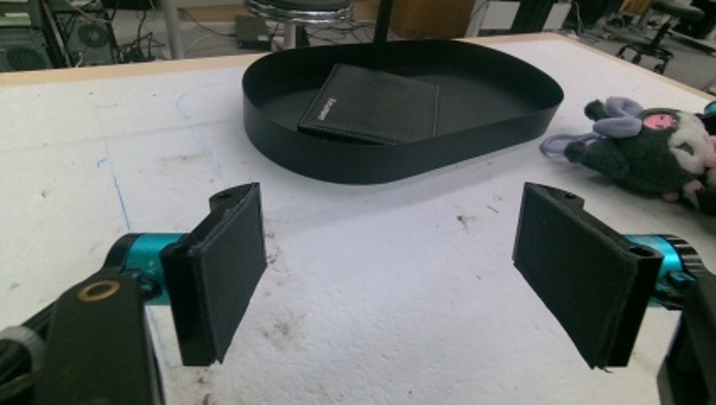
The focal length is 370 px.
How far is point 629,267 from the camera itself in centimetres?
6.8

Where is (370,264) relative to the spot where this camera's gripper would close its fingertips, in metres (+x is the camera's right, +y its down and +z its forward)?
(-0.003, 0.024, 0.077)

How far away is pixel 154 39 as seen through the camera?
1732mm

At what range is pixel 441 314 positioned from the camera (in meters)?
0.173

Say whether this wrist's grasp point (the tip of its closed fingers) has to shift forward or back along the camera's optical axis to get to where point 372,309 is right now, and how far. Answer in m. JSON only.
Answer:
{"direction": "forward", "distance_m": 0.057}

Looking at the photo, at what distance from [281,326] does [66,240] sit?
114 millimetres

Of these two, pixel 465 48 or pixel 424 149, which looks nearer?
pixel 424 149

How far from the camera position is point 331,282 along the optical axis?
178mm

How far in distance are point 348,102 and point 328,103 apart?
0.054 ft

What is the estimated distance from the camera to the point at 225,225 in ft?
0.263

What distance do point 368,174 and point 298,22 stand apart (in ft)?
2.974

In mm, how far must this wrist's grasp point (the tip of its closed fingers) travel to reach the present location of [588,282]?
54

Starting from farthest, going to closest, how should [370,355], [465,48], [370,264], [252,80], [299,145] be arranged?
[465,48] > [252,80] > [299,145] > [370,264] > [370,355]

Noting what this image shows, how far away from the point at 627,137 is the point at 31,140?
15.71 inches

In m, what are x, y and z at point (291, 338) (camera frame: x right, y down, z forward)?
(-0.028, 0.057, 0.154)

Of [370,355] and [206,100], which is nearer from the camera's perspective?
[370,355]

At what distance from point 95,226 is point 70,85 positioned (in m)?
0.165

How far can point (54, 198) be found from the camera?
19.3 cm

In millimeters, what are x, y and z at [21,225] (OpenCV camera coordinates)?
(-164, 11, 177)

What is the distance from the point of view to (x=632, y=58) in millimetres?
2777

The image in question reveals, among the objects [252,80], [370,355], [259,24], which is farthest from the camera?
[259,24]

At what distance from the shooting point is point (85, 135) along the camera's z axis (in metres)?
0.235

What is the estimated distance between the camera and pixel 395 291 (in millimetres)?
180

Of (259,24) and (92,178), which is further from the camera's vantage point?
(259,24)

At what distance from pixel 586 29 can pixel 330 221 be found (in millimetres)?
3945

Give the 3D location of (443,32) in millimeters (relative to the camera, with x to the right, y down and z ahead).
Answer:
(554, -1107, 2379)

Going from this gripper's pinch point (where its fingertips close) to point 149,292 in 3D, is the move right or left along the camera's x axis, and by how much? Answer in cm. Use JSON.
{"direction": "left", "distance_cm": 5.2}
